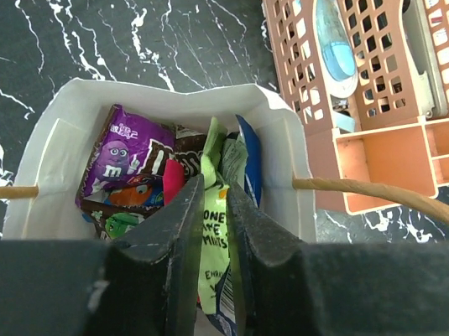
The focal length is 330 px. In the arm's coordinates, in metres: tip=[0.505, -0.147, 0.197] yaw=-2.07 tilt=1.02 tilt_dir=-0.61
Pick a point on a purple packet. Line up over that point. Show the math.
Purple packet: at (124, 152)
Going straight down, the gripper lands at: (205, 187)
Error right in the image ≈ -0.043 m
Error up in the image ≈ 0.019 m
Image right, in the arm's axes = (cos(yaw), sin(yaw)) = (cos(-2.07), sin(-2.07)) = (-0.479, -0.878)
Image up, in the arm's axes = (-sin(yaw), cos(yaw)) = (0.878, -0.479)
Move = error right × image right + error up × image up = -0.043 × (-0.479, -0.878) + 0.019 × (0.878, -0.479) = (0.037, 0.029) m
New position = tip + move = (0.505, -0.147) + (0.037, 0.029) = (0.542, -0.118) m
Length of the move = √(0.037² + 0.029²) = 0.047 m
Lined up before moving (within 0.02 m)? 0.047 ≥ 0.02, so no
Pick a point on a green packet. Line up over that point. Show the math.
Green packet: at (214, 235)
Going straight down, the gripper lands at: (205, 187)
Error right in the image ≈ 0.005 m
Error up in the image ≈ -0.026 m
Image right, in the arm's axes = (cos(yaw), sin(yaw)) = (cos(-2.07), sin(-2.07)) = (-0.479, -0.878)
Image up, in the arm's axes = (-sin(yaw), cos(yaw)) = (0.878, -0.479)
Move = error right × image right + error up × image up = 0.005 × (-0.479, -0.878) + (-0.026) × (0.878, -0.479) = (-0.025, 0.008) m
New position = tip + move = (0.505, -0.147) + (-0.025, 0.008) = (0.480, -0.139) m
Length of the move = √((-0.025)² + 0.008²) = 0.026 m
Lined up before moving (within 0.02 m)? 0.026 ≥ 0.02, so no
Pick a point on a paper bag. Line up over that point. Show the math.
Paper bag: at (65, 121)
Going straight down, the gripper lands at: (205, 187)
Error right in the image ≈ -0.063 m
Error up in the image ≈ 0.026 m
Image right, in the arm's axes = (cos(yaw), sin(yaw)) = (cos(-2.07), sin(-2.07)) = (-0.479, -0.878)
Image up, in the arm's axes = (-sin(yaw), cos(yaw)) = (0.878, -0.479)
Move = error right × image right + error up × image up = -0.063 × (-0.479, -0.878) + 0.026 × (0.878, -0.479) = (0.053, 0.043) m
New position = tip + move = (0.505, -0.147) + (0.053, 0.043) = (0.558, -0.104) m
Length of the move = √(0.053² + 0.043²) = 0.068 m
Lined up before moving (within 0.02 m)? 0.068 ≥ 0.02, so no
